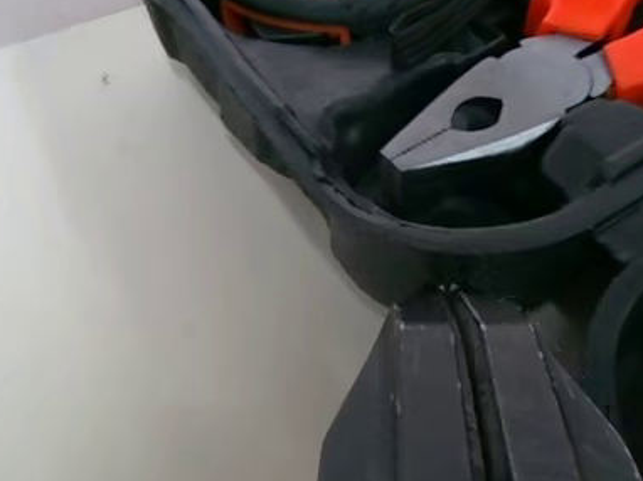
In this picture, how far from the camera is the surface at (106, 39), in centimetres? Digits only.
19.0
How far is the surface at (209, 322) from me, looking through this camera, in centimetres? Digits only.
12.7
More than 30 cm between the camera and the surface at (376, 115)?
Nope.
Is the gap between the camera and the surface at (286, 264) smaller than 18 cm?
Yep.
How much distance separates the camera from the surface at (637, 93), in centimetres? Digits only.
12.2
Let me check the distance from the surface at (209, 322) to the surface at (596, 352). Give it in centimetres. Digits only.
7.1
